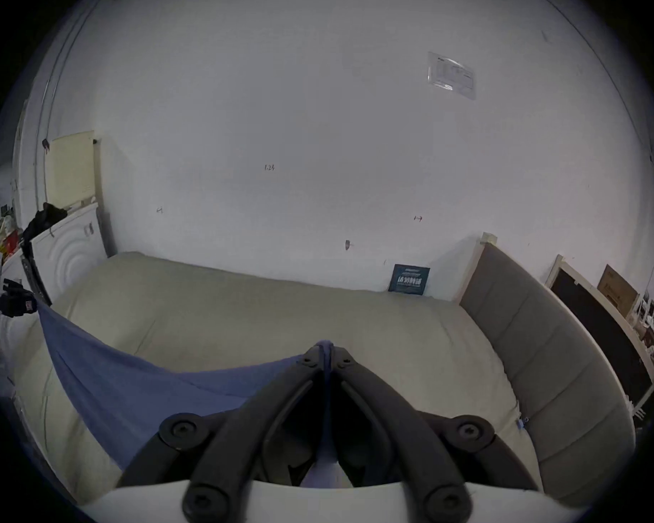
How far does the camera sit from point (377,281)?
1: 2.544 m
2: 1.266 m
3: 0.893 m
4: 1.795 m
3
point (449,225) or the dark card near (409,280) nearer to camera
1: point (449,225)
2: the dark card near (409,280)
1
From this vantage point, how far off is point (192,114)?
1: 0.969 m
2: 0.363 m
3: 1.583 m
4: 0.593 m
4
